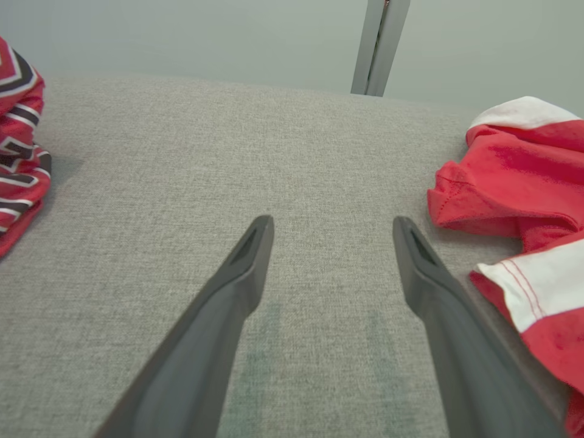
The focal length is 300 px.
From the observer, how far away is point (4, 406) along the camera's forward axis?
0.109m

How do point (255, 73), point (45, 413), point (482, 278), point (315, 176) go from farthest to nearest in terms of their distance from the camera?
1. point (255, 73)
2. point (315, 176)
3. point (482, 278)
4. point (45, 413)

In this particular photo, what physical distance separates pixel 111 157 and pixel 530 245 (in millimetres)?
263

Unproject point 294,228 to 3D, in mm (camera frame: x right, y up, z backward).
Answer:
(2, -5, -169)

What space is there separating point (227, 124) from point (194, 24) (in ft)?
1.326

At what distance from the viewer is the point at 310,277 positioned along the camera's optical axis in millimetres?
149

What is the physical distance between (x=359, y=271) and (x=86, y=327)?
0.402ft

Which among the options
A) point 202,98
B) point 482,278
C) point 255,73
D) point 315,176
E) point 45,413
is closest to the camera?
point 45,413

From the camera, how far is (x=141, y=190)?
0.599 feet

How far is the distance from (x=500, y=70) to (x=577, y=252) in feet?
2.105

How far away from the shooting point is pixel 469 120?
30.1 cm

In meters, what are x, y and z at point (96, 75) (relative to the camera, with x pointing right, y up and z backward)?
(-0.195, 0.144, -0.307)

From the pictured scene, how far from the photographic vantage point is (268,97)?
0.968ft

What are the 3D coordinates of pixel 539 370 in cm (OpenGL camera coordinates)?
(11.2, -7.0, -12.2)

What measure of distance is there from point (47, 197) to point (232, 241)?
4.29 inches

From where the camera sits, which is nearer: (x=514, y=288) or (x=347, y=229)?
(x=514, y=288)

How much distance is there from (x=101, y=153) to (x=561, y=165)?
0.303 metres

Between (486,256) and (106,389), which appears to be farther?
(486,256)

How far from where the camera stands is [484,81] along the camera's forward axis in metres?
0.597

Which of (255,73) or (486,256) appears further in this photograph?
(255,73)

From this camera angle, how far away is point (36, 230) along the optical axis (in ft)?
0.522

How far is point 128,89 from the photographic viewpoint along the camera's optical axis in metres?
0.284

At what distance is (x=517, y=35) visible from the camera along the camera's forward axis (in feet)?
1.740
